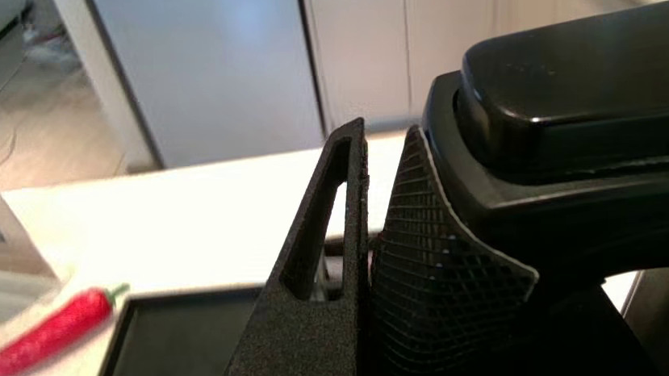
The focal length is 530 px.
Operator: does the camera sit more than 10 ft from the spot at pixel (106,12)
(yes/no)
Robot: no
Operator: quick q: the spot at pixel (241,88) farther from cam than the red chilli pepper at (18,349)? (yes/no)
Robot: yes
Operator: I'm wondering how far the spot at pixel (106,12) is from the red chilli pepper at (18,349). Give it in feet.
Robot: 4.7 ft
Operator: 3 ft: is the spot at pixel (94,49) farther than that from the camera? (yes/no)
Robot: yes
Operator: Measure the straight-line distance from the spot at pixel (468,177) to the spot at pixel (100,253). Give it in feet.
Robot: 1.9 ft
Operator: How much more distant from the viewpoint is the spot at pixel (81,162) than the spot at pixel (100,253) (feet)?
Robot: 5.6 ft
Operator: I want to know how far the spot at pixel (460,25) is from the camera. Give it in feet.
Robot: 5.8 ft
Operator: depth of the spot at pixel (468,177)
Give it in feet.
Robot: 0.2 ft
